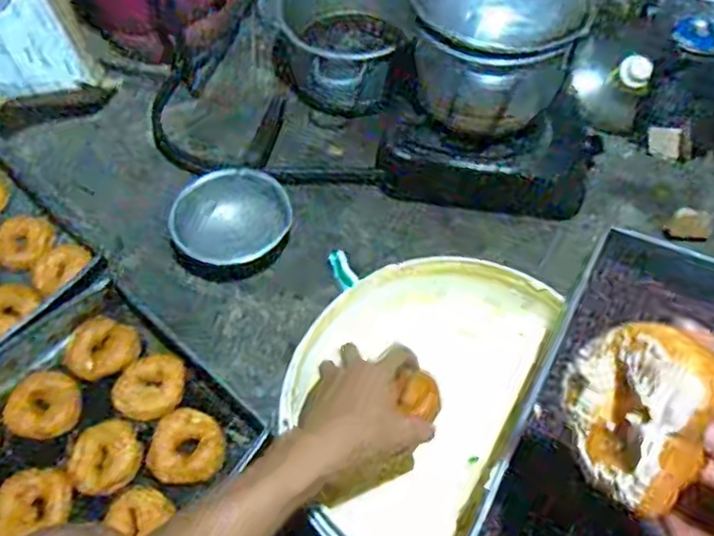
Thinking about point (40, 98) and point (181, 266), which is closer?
point (181, 266)

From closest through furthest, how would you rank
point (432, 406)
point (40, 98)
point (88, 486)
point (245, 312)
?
1. point (432, 406)
2. point (88, 486)
3. point (245, 312)
4. point (40, 98)

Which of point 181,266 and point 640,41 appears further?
point 640,41

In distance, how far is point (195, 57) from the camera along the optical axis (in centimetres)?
133.6

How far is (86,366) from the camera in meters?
0.92

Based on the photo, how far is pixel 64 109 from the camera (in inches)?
49.84

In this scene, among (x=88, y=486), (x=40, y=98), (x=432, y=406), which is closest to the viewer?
(x=432, y=406)

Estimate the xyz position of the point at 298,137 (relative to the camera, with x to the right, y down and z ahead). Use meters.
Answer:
(-0.107, -0.236, 1.205)

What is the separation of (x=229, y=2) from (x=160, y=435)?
0.92m

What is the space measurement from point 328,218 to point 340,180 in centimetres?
8.6

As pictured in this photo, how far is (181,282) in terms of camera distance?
105.7cm

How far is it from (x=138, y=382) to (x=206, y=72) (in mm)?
717

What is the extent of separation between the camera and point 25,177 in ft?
3.76

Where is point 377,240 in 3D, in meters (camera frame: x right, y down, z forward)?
(0.033, -0.045, 1.093)

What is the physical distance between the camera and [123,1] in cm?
122.8

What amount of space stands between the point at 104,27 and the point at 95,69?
0.264 feet

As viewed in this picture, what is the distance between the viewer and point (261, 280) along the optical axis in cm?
108.0

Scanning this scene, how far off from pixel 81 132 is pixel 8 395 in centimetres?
57.9

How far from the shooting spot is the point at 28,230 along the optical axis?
3.453 feet

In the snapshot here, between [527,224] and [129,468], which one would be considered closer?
[129,468]

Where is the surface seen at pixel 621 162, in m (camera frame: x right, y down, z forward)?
(0.457, -0.182, 1.161)

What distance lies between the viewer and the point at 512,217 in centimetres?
114.0

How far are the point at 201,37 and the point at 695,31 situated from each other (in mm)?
972
